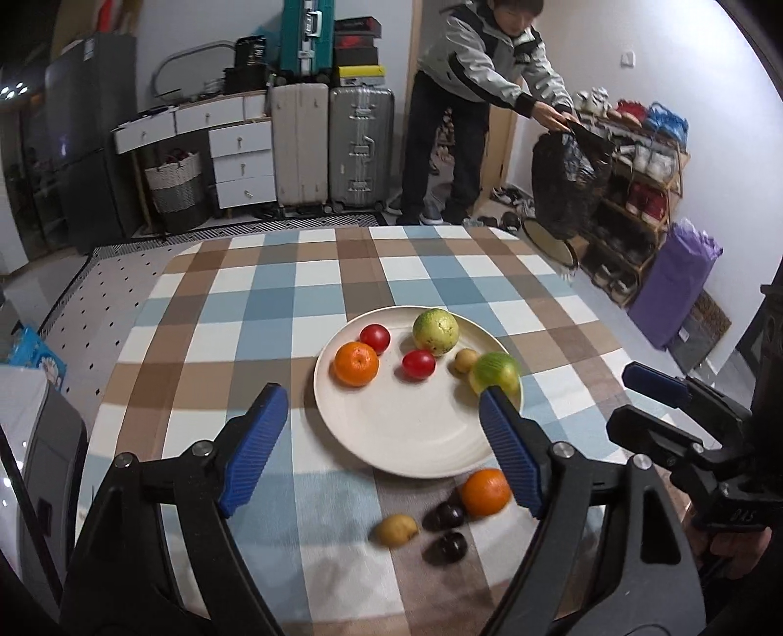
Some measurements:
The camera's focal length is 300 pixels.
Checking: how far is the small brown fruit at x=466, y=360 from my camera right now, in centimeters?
Depth: 31.6 centimeters.
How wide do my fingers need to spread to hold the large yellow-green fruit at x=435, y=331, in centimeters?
About 5.4 centimeters across.
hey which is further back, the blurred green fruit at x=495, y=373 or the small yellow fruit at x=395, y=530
It would be the blurred green fruit.
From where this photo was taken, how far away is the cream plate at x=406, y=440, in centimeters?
It's about 27.1 centimeters away.
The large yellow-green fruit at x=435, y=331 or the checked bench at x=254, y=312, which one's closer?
The large yellow-green fruit, by the look of it.
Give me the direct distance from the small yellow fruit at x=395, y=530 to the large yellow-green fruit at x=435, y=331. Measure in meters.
0.206 meters
